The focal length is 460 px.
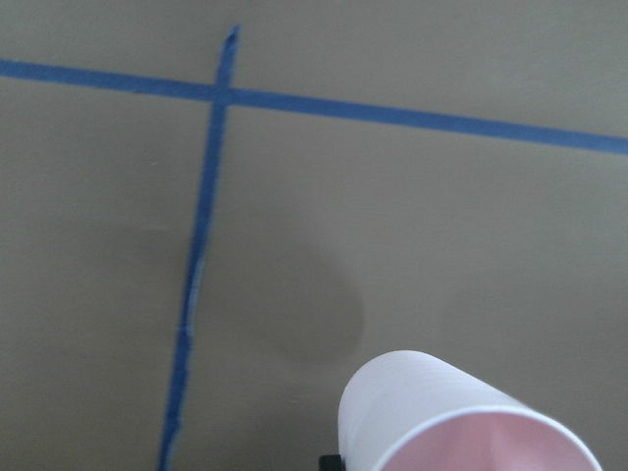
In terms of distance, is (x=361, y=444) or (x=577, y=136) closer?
(x=361, y=444)

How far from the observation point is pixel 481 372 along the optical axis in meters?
0.271

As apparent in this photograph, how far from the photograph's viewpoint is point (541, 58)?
0.279 metres

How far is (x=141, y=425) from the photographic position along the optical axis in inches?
10.28

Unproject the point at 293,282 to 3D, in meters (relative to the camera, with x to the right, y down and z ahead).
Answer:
(-0.012, 0.026, 0.268)

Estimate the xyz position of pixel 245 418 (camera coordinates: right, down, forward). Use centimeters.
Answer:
(-4.0, 10.4, 26.4)

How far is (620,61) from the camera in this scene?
11.05 inches

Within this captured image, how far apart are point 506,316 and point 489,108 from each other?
126mm

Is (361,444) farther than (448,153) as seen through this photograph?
No

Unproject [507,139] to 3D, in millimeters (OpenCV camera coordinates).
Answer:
(117, -60, 276)

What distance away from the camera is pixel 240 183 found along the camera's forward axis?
26.8 centimetres

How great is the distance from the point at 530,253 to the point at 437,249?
5.7 cm

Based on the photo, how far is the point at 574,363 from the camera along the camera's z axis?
27.4 cm

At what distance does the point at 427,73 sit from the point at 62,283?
0.810ft

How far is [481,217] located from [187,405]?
20.5cm

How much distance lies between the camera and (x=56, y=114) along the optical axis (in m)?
0.264

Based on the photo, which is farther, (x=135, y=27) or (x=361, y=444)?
(x=135, y=27)

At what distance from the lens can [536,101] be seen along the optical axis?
0.278m

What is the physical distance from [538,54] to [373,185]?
0.131 m

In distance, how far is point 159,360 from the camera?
0.863ft

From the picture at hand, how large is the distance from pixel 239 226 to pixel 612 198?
227 millimetres
